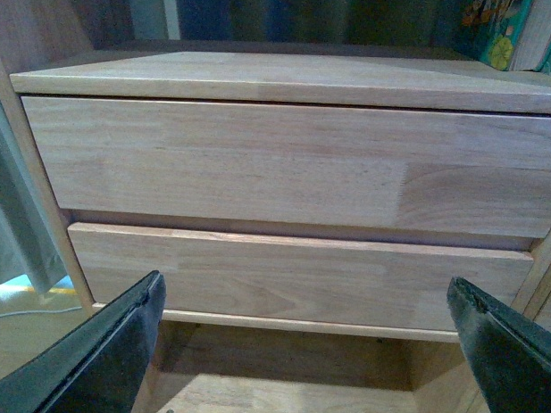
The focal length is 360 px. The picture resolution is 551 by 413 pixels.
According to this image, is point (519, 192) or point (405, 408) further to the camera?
point (405, 408)

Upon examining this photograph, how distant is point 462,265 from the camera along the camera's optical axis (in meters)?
0.407

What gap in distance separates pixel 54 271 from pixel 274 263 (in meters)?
0.865

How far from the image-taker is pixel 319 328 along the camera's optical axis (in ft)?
1.572

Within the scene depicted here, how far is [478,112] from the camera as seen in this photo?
0.326 meters

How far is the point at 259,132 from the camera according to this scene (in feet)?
1.139

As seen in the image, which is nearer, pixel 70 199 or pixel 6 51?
pixel 6 51

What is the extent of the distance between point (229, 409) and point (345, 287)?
422 millimetres

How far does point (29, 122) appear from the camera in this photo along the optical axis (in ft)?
1.193

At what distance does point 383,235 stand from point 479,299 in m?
0.324

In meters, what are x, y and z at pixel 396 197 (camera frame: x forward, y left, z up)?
(0.373, -0.127, 0.009)

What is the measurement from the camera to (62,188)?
1.321 ft

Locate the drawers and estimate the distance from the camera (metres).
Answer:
[283, 164], 0.364 metres

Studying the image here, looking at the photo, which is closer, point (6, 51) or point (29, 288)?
point (6, 51)

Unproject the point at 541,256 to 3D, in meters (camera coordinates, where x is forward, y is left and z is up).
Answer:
(0.393, -0.296, -0.056)

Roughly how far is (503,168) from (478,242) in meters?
0.096

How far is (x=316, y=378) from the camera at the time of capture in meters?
0.739

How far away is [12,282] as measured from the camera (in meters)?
1.047
